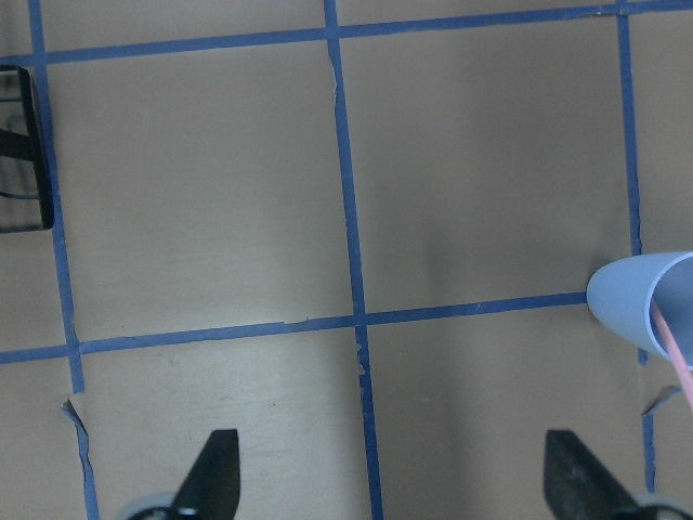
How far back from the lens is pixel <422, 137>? It's roughly 0.425 m from the lens.
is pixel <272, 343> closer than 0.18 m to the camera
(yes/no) No.
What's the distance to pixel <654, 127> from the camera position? I'd say 0.429 m.
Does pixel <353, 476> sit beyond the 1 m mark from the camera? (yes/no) No.
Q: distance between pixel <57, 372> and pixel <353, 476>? Roughly 0.270 m in a straight line.
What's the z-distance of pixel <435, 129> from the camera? It's about 0.425 m away.
